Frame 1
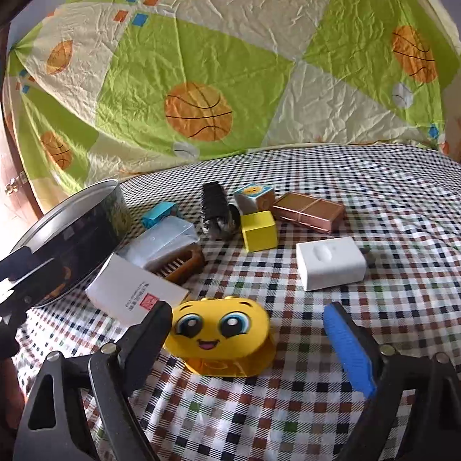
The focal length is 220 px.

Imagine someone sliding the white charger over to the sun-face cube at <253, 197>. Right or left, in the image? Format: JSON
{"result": "left"}
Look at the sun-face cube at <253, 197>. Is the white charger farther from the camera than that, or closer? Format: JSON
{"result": "closer"}
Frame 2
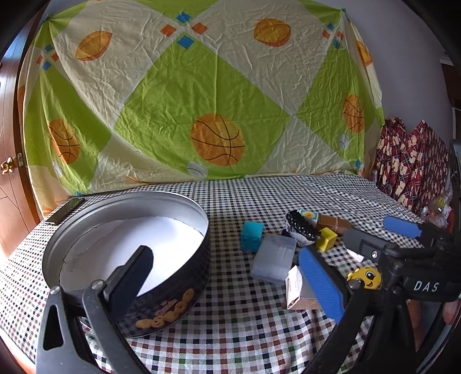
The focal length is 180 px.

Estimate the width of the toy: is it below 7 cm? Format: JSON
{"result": true}
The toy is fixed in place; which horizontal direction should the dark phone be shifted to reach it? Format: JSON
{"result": "right"}
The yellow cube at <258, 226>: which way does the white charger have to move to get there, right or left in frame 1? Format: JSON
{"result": "left"}
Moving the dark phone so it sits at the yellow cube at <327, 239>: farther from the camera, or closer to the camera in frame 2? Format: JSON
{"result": "closer"}
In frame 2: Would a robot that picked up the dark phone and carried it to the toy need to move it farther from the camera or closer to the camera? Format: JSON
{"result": "closer"}
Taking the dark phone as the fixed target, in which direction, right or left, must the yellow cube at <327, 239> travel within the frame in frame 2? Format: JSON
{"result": "left"}
